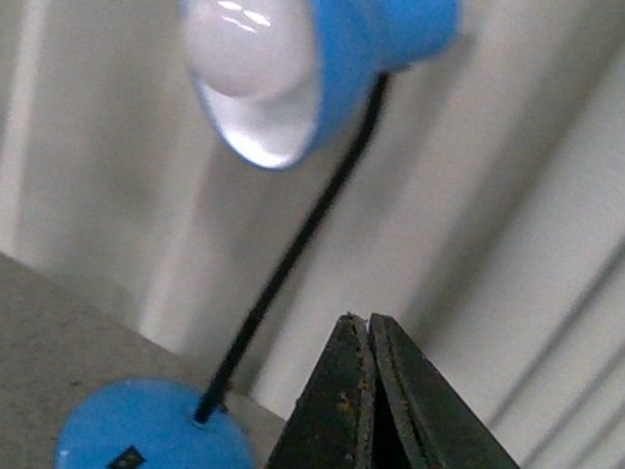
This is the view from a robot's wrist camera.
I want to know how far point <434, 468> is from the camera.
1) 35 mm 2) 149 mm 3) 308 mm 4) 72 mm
4)
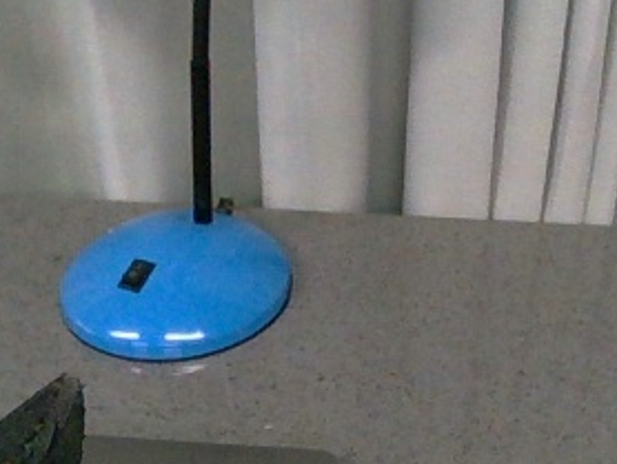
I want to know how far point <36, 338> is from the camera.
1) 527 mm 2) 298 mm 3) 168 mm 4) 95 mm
1)
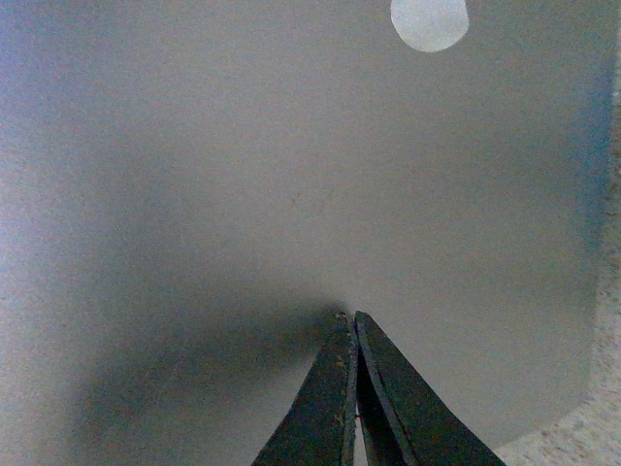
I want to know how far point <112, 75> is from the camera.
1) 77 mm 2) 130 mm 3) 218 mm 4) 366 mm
1)
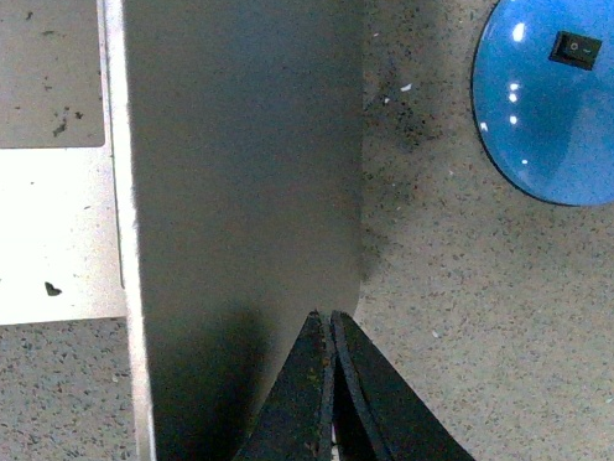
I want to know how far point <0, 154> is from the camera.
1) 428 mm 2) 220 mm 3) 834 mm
2)
